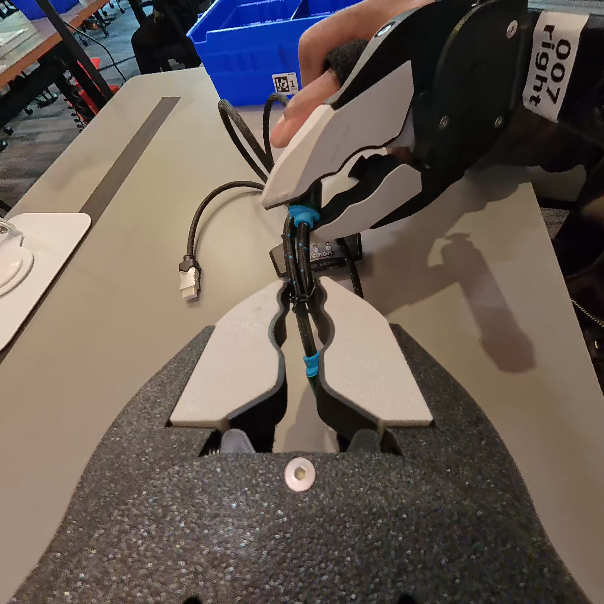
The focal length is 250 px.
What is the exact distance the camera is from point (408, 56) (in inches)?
4.44

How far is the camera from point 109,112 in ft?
1.773

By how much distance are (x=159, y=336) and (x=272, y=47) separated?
442 mm

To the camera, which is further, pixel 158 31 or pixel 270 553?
pixel 158 31

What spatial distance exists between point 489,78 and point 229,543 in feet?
0.677

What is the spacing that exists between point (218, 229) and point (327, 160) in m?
0.236

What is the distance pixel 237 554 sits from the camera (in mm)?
40

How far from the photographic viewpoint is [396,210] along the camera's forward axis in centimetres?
16.3

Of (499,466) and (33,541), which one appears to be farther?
(33,541)

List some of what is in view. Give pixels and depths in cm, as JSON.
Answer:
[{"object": "silver-tipped connector", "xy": [189, 281], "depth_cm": 28.2}, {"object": "grey table", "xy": [147, 327], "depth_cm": 27.6}, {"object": "blue bin", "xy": [245, 49], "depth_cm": 38.5}, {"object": "small black hub", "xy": [330, 258], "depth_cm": 25.8}]

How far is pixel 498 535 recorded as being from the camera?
42 mm

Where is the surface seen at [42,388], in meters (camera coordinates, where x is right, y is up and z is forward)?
(-0.266, -0.089, 0.260)

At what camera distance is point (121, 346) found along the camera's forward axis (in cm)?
27.0

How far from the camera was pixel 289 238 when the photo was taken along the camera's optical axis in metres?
0.144

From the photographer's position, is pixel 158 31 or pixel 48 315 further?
pixel 158 31

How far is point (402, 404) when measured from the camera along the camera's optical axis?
0.220 feet

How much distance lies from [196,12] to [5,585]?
7.674 ft

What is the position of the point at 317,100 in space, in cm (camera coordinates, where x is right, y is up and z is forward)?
(0.8, 10.4, 13.1)
